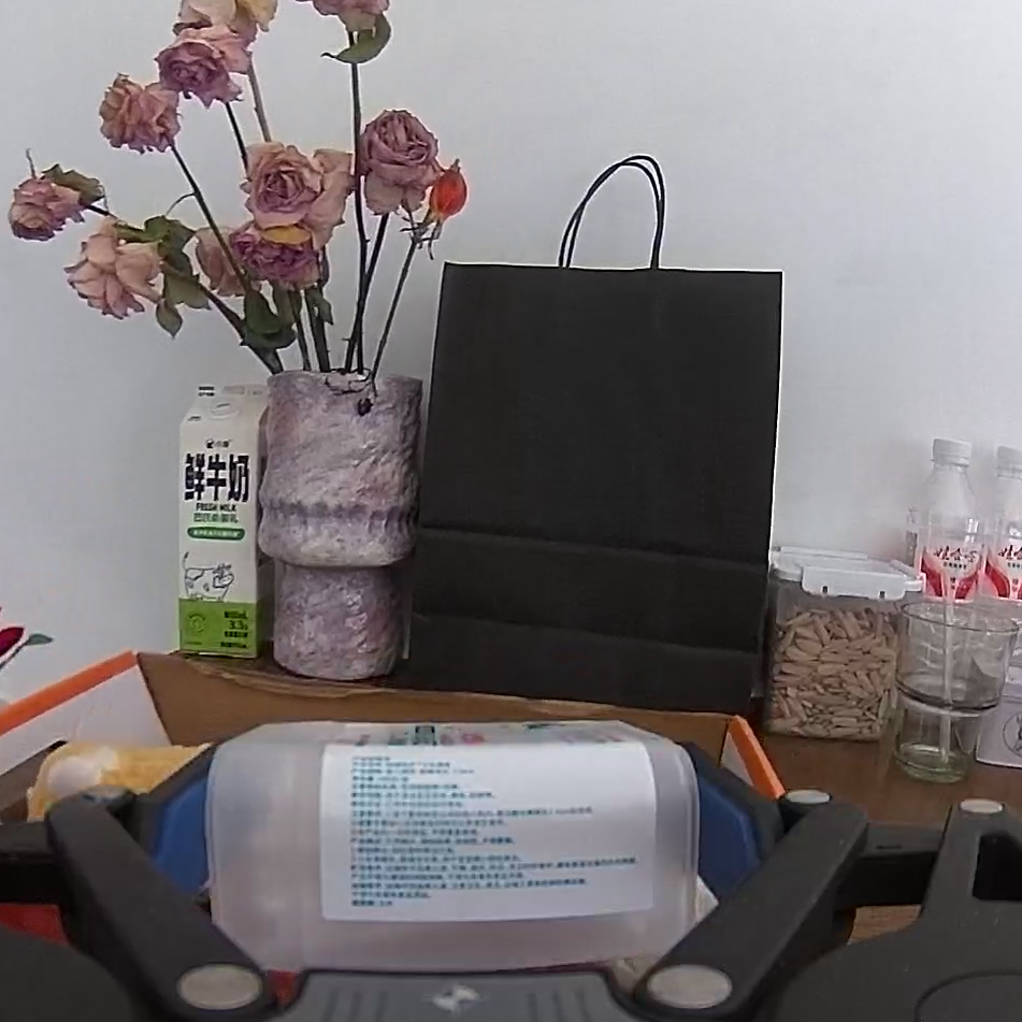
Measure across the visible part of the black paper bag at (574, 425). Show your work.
Actual size ≈ 24.7 cm
Opposite edges: (429, 412), (775, 443)
Apparent size = √((775 - 429)² + (443 - 412)²) = 347 px
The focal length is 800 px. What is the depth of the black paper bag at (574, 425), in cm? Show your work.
Depth = focal length · actual size / apparent size = 800 · 24.7 / 347 = 56.9 cm
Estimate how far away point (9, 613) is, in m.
0.875
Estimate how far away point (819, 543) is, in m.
0.611
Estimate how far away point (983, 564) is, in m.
0.531
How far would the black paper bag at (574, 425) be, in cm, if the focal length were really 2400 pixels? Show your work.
Depth = focal length · actual size / apparent size = 2400 · 24.7 / 347 = 170.8 cm
